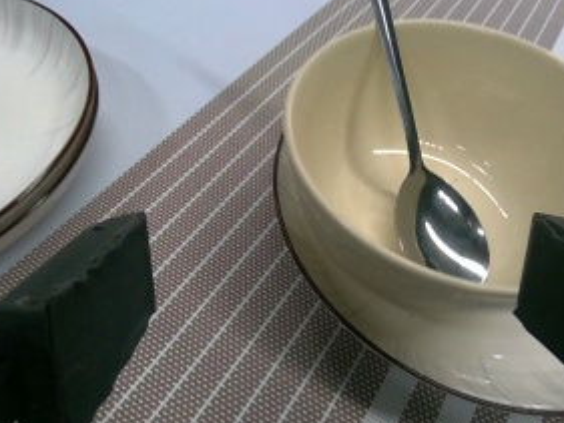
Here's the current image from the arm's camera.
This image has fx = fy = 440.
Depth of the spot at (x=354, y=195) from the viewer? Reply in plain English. Close to 198 mm.
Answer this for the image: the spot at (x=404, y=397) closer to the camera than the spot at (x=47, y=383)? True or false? false
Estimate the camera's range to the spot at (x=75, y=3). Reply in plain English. About 296 mm.
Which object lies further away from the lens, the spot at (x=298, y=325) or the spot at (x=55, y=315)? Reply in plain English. Looks like the spot at (x=298, y=325).
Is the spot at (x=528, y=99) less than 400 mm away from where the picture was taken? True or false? true
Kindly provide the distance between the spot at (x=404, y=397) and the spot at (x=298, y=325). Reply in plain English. Around 48 mm, point to point.
